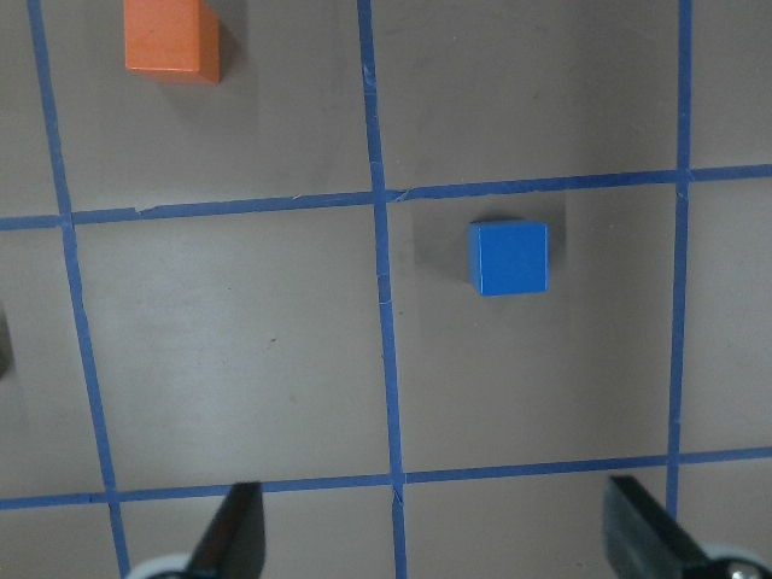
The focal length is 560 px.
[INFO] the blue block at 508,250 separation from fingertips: 26.0 centimetres
